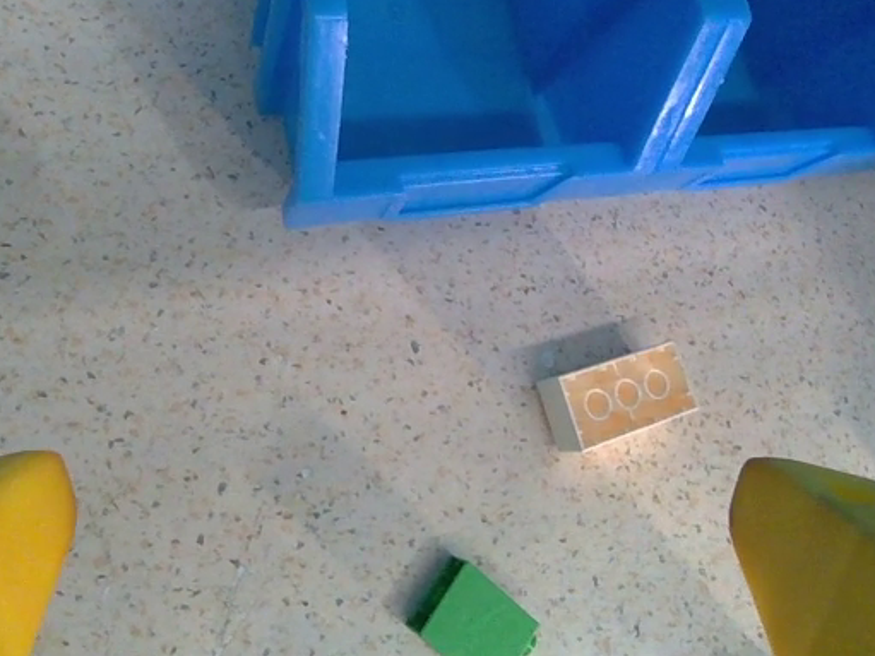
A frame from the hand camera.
- What's the range from the camera to the green lego?
- 246 mm.
- I'm curious how wide the cream studded plastic brick is.
- 30 mm.
- Compare the cream studded plastic brick with the bright blue plastic bin at 502,21: which one is closer to the camera?
- The cream studded plastic brick.
